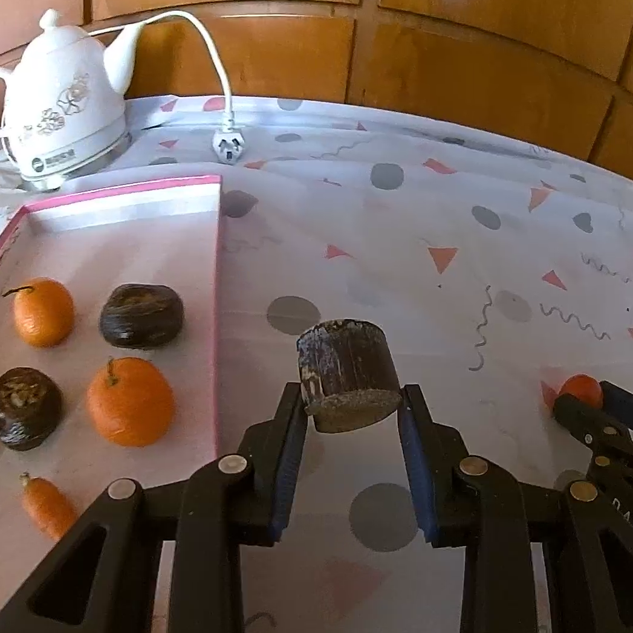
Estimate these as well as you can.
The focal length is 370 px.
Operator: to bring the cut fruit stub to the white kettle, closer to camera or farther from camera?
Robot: Farther
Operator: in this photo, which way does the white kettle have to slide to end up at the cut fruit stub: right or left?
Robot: Right
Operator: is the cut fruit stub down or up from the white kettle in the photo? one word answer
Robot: Down
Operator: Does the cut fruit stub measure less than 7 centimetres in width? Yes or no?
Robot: Yes
